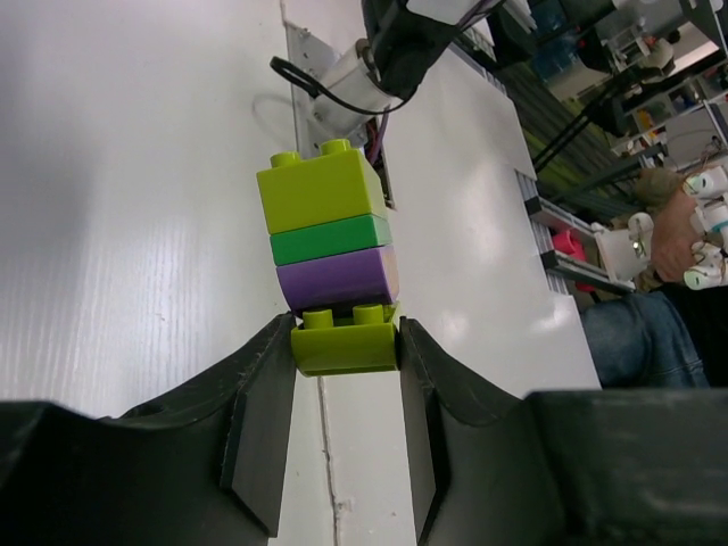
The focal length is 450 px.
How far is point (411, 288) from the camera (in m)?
0.477
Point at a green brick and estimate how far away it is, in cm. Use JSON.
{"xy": [362, 232], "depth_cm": 13.0}
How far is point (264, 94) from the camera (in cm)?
42.9
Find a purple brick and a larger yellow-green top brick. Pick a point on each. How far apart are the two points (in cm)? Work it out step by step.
Purple brick: at (362, 275), depth: about 13.3 cm
Larger yellow-green top brick: at (332, 187), depth: about 13.0 cm
Offset in the image plane: about 2.7 cm
Depth offset = 13.3 - 13.0 = 0.3 cm
Straight-line distance = sqrt(offset in the image plane^2 + depth offset^2) = sqrt(2.7^2 + 0.3^2) = 2.7 cm
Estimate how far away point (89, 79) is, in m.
0.308
